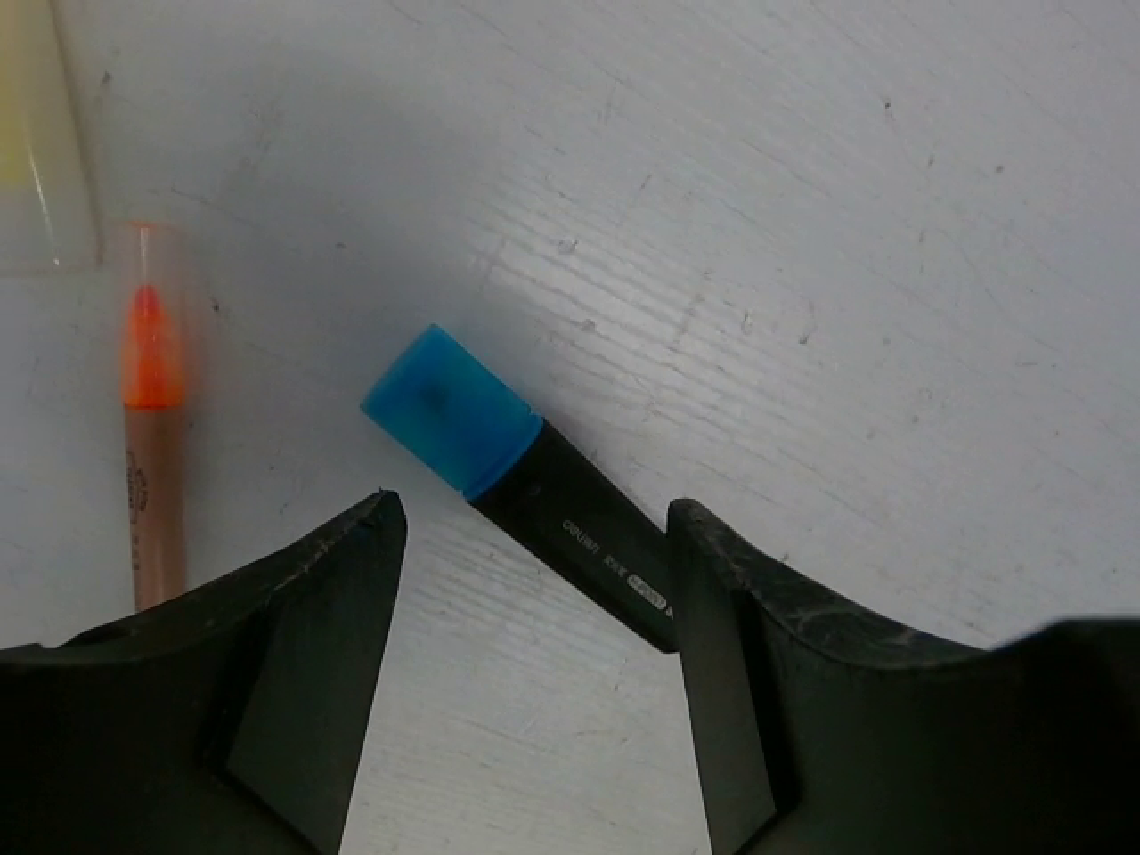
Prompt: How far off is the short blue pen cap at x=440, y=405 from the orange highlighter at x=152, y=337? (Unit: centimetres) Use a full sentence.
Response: Measured point to point, the orange highlighter at x=152, y=337 and the short blue pen cap at x=440, y=405 are 6.6 centimetres apart.

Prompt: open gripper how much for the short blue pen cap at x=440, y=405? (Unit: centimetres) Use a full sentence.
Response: The short blue pen cap at x=440, y=405 measures 3.6 centimetres across.

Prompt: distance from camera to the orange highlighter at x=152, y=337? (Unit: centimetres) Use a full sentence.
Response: From the look of it, the orange highlighter at x=152, y=337 is 15.6 centimetres from the camera.

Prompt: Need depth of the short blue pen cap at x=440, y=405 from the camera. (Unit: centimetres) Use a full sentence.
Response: The z-distance from the camera to the short blue pen cap at x=440, y=405 is 16.3 centimetres.

